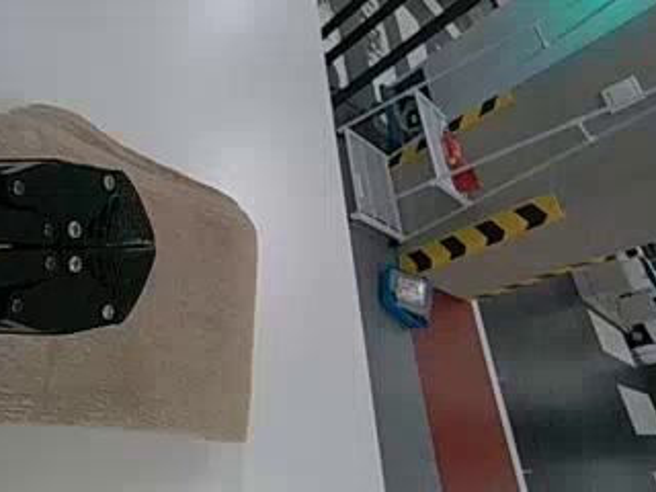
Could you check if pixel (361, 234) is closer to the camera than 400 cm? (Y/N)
Y.
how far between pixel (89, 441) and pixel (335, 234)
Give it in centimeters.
~33 cm.
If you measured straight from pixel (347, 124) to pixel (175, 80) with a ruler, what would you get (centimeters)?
~199 cm.
